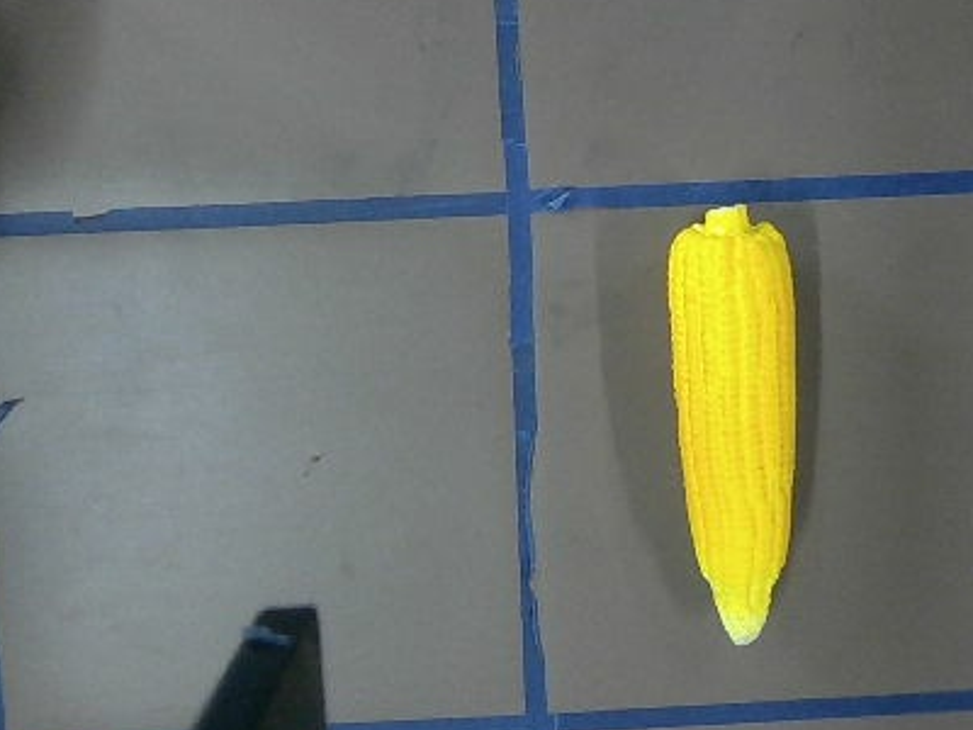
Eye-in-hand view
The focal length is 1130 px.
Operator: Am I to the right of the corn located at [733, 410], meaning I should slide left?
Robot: Nope.
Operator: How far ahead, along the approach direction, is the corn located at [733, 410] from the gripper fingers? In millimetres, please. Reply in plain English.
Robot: Along the tool axis, the corn located at [733, 410] sits beyond the tool tip by 291 millimetres.
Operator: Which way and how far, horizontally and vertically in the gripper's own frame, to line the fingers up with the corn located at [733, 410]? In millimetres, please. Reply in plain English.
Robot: The in-plane displacement from the gripper axis to the corn located at [733, 410] amounts to 49 millimetres right and 49 millimetres down.
